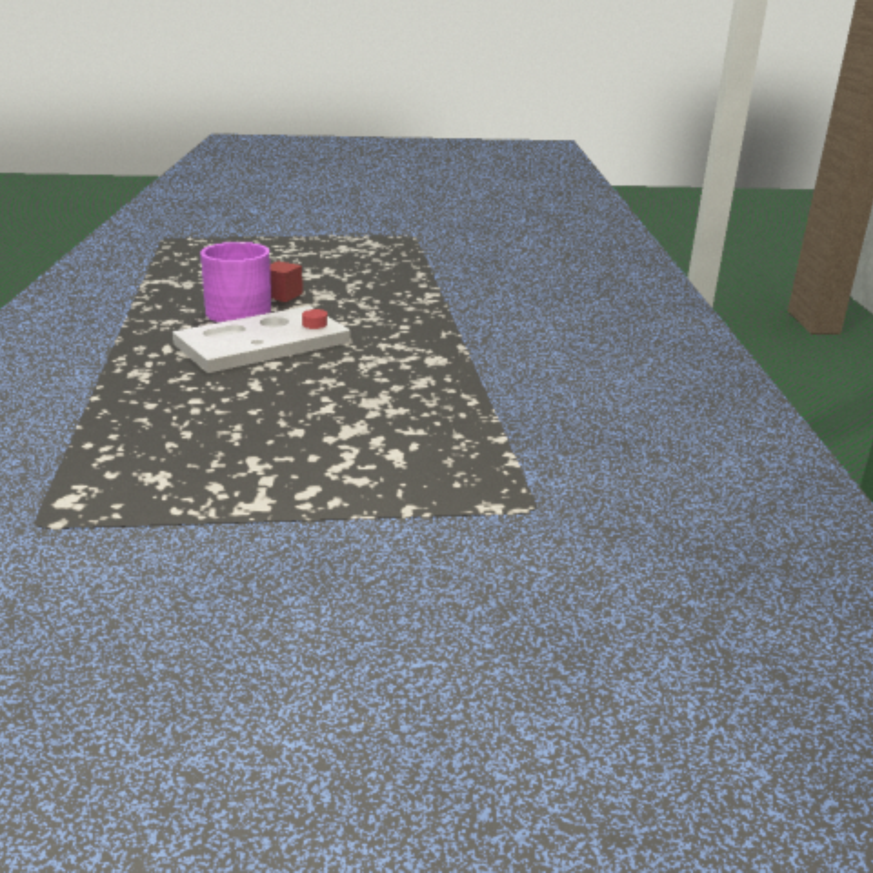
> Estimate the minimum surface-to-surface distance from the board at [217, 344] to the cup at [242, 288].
around 1.3 cm
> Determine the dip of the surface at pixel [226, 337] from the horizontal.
around 4°
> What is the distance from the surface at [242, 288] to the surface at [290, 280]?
around 6.4 cm
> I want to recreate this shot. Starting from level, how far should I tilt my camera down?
around 27°
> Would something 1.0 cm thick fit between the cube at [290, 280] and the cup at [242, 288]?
yes
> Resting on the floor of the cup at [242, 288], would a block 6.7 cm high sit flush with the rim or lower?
no
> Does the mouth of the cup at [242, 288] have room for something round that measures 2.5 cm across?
yes
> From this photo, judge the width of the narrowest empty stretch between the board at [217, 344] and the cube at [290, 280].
around 4.1 cm
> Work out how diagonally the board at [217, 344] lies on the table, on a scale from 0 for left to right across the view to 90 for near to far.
around 36°
